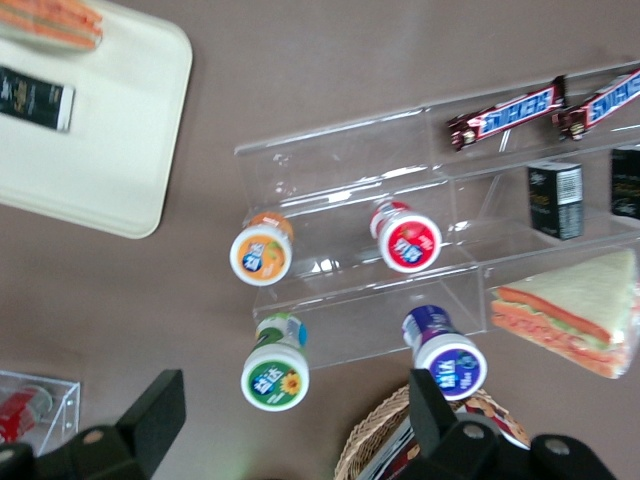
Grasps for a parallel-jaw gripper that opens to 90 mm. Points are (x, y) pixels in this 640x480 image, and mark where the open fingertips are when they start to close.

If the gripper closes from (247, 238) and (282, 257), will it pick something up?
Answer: No

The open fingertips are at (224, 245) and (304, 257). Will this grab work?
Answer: Yes

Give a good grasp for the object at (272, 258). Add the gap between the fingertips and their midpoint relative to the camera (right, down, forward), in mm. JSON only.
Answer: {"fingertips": [[229, 231], [300, 263]], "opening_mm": 76, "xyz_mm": [-58, 7, 380]}

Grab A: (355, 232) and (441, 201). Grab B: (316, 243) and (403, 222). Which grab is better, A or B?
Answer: A

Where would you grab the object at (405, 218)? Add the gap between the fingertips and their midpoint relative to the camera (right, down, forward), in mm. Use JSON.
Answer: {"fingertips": [[374, 263], [433, 209]], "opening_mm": 78, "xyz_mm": [78, -4, 382]}

